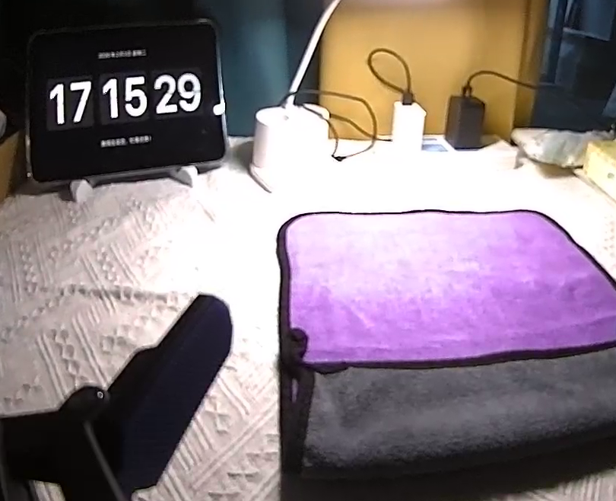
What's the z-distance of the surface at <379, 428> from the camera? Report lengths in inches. 10.1 in.
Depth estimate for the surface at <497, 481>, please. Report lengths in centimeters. 23.2 cm.
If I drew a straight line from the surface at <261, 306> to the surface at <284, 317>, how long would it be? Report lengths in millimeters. 24 mm.
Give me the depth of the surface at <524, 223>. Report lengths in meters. 0.462 m.
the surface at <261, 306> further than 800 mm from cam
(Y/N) N.
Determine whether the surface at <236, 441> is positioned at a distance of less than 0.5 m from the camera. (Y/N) Y.
